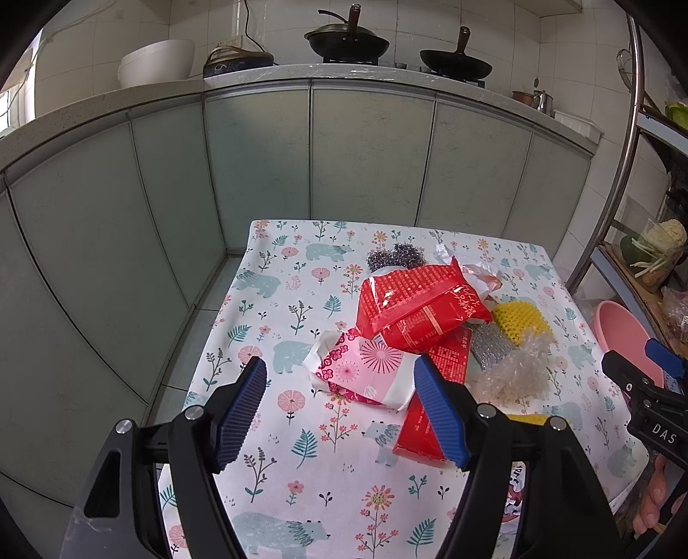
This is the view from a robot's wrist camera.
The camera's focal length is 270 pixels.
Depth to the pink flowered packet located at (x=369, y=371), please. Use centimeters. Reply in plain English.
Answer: From where the picture was taken, the pink flowered packet located at (x=369, y=371) is about 18.8 centimeters away.
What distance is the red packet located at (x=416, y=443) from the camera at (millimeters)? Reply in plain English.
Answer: The camera sees the red packet located at (x=416, y=443) at a depth of 160 millimeters.
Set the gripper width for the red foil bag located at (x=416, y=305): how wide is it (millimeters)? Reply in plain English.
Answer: For the red foil bag located at (x=416, y=305), the width is 69 millimeters.
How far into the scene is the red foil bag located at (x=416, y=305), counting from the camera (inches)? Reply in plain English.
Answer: The distance from the camera to the red foil bag located at (x=416, y=305) is 8.4 inches.
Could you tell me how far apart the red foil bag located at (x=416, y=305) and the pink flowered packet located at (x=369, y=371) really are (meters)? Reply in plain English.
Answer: As the crow flies, the red foil bag located at (x=416, y=305) to the pink flowered packet located at (x=369, y=371) is 0.068 meters.
